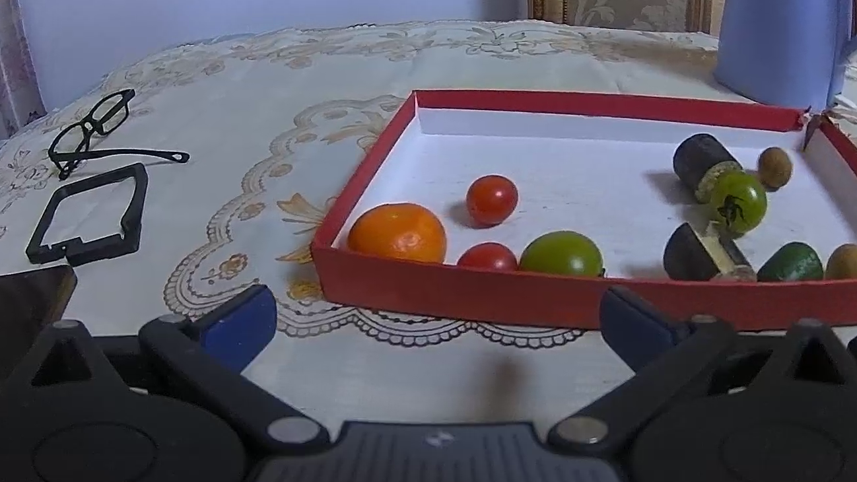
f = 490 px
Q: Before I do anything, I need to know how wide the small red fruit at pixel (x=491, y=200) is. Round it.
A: 0.03 metres
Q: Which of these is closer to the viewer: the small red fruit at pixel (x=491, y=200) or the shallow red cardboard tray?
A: The shallow red cardboard tray
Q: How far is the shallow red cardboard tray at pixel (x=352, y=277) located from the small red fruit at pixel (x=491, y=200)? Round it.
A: 0.09 metres
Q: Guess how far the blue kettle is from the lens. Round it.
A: 0.38 metres
